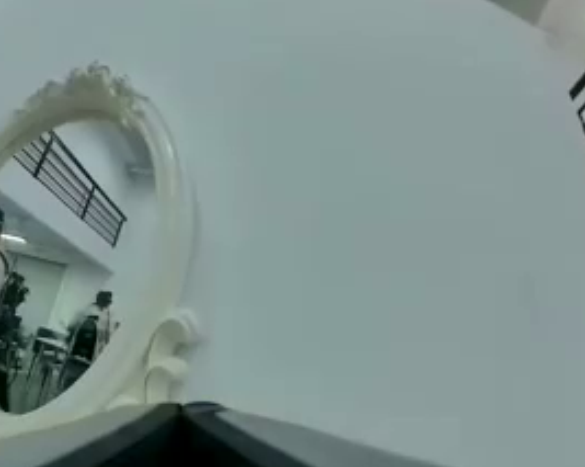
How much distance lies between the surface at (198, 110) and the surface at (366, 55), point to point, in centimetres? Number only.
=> 36.6
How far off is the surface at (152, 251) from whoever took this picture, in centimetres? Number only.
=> 42.7
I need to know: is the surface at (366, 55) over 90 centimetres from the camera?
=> no
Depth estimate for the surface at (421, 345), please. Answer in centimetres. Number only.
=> 46.3
